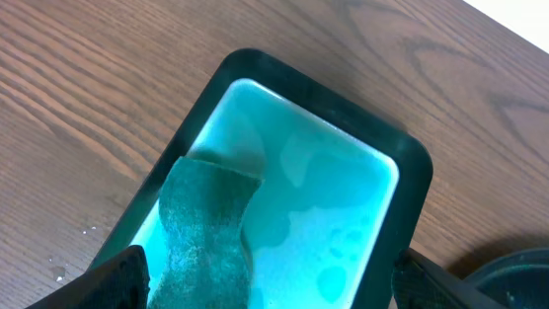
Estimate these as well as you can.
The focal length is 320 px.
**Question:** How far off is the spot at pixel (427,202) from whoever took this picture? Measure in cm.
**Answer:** 29.1cm

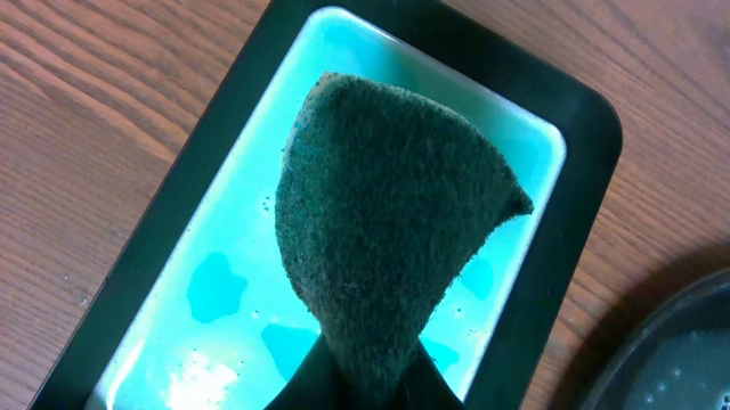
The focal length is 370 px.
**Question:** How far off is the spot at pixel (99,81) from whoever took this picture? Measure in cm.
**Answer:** 19.4cm

